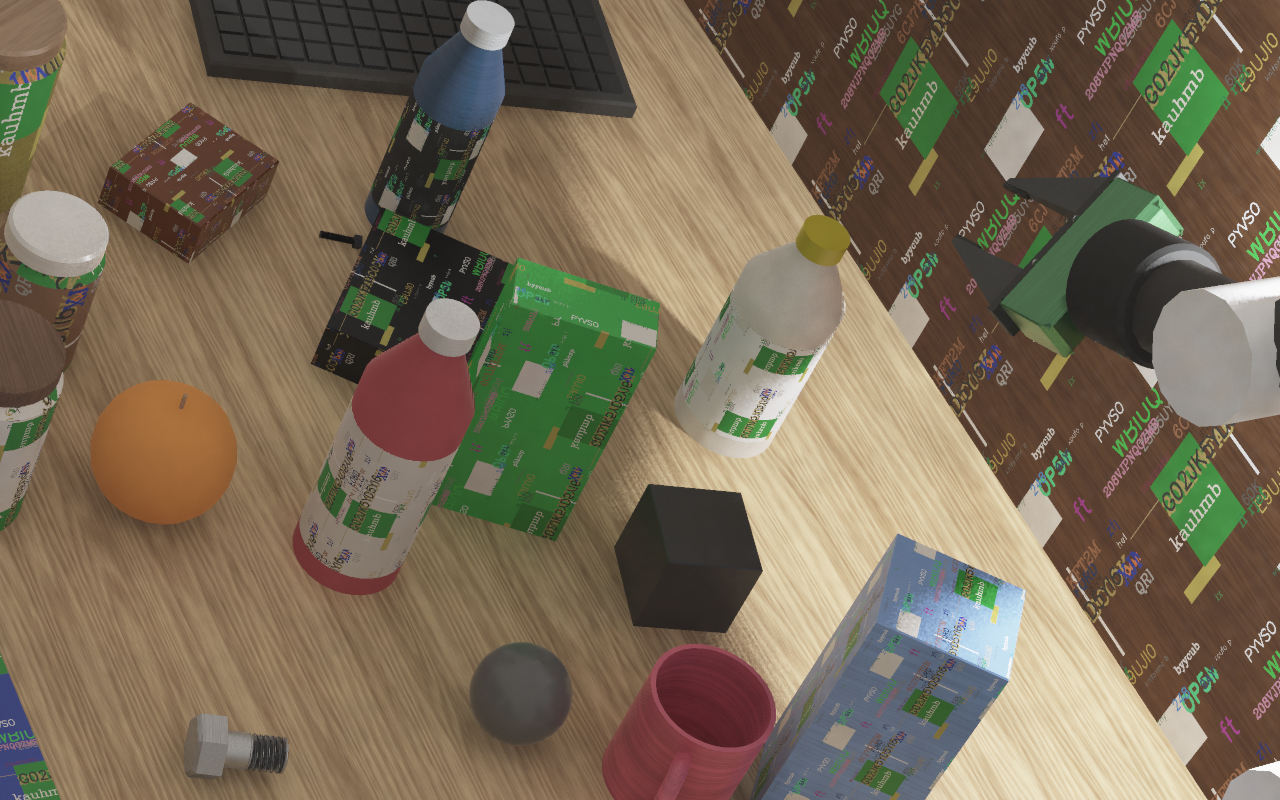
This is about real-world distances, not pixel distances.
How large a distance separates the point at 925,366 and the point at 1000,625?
444 mm

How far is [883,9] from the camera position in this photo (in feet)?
6.829

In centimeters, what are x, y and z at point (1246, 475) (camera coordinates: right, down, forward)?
(35.5, 4.4, 184.8)

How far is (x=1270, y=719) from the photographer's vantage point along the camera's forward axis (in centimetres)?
185.3

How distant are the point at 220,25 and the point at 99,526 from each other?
43.3 cm

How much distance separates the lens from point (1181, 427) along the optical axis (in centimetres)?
188.9

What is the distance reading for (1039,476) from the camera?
2002mm

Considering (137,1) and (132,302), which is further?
(137,1)

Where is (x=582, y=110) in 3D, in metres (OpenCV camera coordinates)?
(-0.039, -0.195, 2.135)

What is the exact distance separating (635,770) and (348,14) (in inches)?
24.60

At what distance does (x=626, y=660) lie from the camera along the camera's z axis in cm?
181.2

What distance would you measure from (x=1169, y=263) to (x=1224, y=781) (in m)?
0.374

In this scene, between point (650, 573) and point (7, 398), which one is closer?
point (7, 398)

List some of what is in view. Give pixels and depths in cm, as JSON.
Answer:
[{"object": "bolt", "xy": [230, 749], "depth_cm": 163.6}, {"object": "cube", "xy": [687, 558], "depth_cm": 180.0}]

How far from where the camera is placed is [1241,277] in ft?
6.015

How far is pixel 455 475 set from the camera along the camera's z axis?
71.71 inches

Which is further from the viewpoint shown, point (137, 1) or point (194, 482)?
point (137, 1)

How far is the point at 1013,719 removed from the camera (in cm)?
189.2
